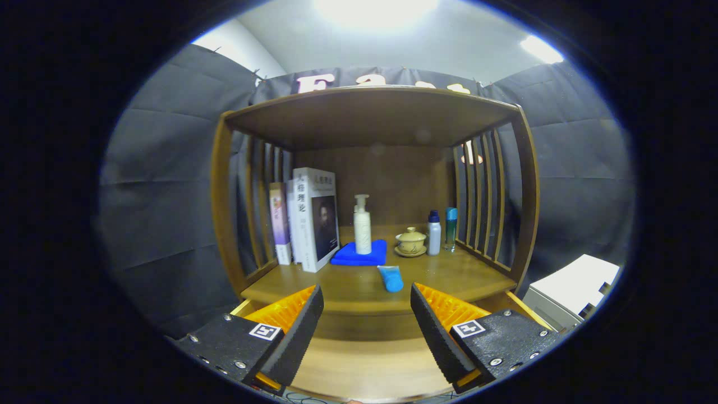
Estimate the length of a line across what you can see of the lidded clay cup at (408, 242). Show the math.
True span ≈ 7.2 cm
Edge pixels: (396, 242), (424, 242)
Apparent span = 424 − 396 = 28 px
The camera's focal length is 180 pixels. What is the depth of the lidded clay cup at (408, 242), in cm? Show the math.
Distance = focal length × true span / apparent span = 180 × 7.2 / 28 = 46.3 cm
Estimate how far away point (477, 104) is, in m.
0.206
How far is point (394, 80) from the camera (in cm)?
90.3
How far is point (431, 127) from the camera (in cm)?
35.7
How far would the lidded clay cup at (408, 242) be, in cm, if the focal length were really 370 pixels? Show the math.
Distance = focal length × true span / apparent span = 370 × 7.2 / 28 = 95.1 cm
